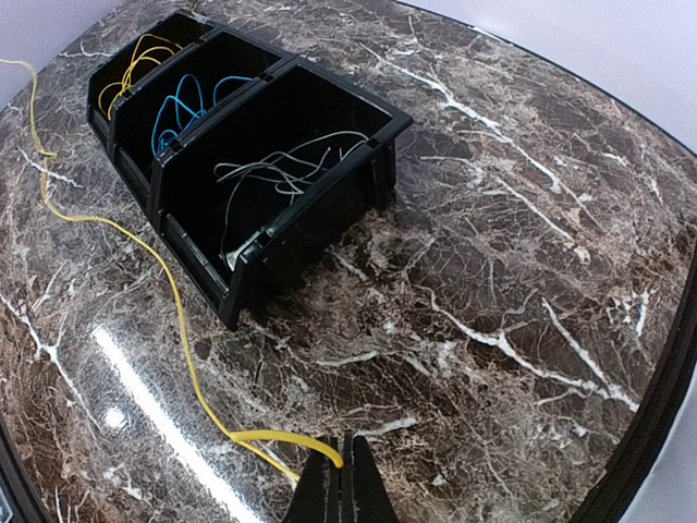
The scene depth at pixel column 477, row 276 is 10 inches.
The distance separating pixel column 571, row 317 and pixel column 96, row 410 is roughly 15 inches.
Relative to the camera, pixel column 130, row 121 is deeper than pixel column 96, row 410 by 2 inches.
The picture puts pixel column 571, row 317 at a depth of 9 inches.
